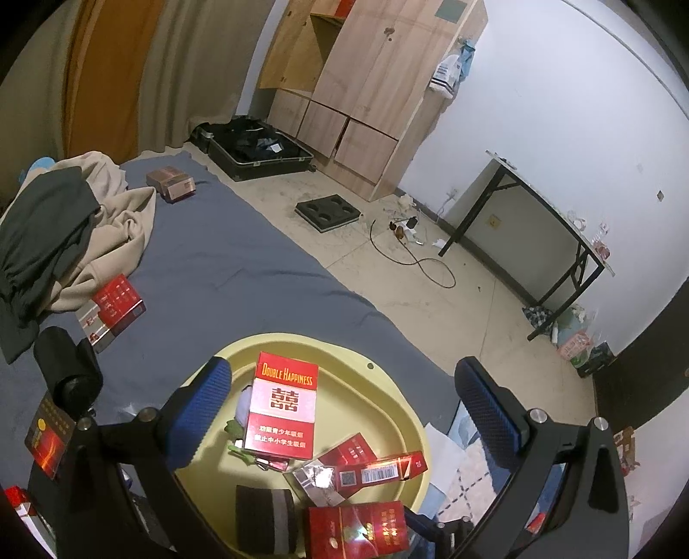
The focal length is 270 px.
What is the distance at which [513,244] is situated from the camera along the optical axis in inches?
61.15

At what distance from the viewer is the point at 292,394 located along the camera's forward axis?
0.621 ft

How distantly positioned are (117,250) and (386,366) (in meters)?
0.363

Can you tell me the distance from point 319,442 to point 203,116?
1961 mm

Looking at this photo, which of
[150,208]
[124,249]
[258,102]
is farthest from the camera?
[258,102]

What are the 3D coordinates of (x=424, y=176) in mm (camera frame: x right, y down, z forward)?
(591, -758, 1733)

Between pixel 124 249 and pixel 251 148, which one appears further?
pixel 251 148

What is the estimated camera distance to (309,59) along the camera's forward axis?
137.5cm

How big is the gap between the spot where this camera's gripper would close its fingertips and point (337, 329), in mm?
209

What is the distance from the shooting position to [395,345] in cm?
35.3

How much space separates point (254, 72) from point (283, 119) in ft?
1.523

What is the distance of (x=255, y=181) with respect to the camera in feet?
4.531

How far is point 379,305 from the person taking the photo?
105.8cm

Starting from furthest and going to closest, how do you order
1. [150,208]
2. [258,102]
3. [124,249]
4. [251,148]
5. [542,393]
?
[258,102] → [251,148] → [542,393] → [150,208] → [124,249]

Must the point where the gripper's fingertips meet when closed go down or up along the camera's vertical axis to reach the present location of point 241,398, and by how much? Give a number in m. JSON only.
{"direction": "down", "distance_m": 0.070}

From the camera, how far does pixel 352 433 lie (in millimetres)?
251

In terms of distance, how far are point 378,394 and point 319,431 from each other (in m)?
0.074

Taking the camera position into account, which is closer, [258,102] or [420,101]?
[420,101]

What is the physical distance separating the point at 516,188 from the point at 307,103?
1493mm

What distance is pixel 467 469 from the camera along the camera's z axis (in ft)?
0.822

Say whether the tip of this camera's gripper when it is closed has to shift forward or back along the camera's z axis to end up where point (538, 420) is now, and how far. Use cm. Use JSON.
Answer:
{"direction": "back", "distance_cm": 7.2}

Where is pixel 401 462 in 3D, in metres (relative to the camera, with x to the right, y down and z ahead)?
(0.054, 0.159, 0.193)

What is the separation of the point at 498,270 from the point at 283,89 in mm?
2032

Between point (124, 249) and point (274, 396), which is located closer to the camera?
point (274, 396)

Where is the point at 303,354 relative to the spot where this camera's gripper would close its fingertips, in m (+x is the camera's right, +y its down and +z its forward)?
(-0.040, 0.041, 0.142)

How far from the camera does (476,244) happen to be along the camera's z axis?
5.650ft

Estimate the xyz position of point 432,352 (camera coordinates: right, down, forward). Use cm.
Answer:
(35.7, 27.7, 98.5)
